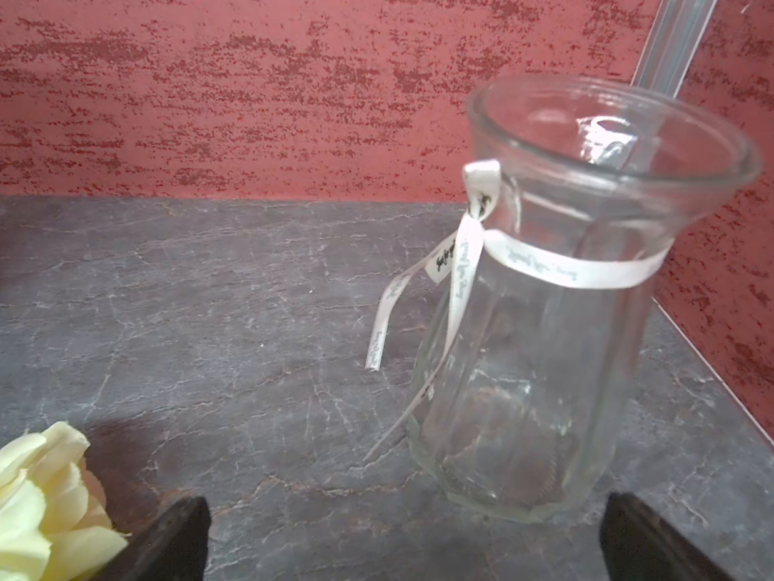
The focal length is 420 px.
Operator: Operator question: how far should I jog the arm left/right and up/down to center on the cream rose? A rough figure will do. Reply in plain English.
Robot: Slide 133 millimetres left and 54 millimetres down.
Operator: How far in front of the tool tip does the cream rose sit along the tool axis, ignoring sideways offset? A rough figure will do. Reply in plain English.
Robot: 31 millimetres ahead.
